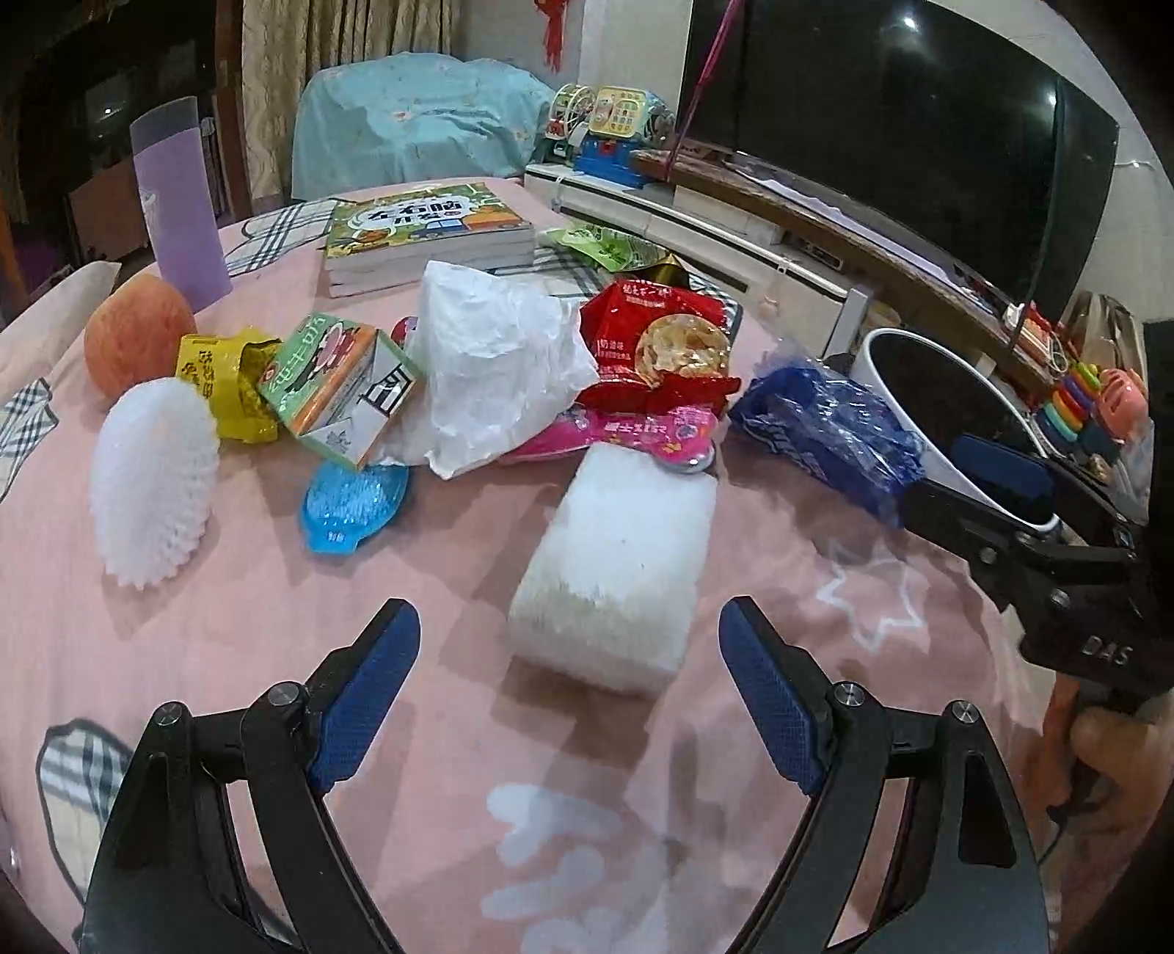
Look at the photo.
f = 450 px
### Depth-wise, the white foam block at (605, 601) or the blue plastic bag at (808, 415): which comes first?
The white foam block

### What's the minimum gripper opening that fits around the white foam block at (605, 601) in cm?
4.7 cm

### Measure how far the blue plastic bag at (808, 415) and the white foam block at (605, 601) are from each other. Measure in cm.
12.2 cm

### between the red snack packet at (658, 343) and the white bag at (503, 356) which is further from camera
The red snack packet

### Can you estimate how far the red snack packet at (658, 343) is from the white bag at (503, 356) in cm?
7.8 cm

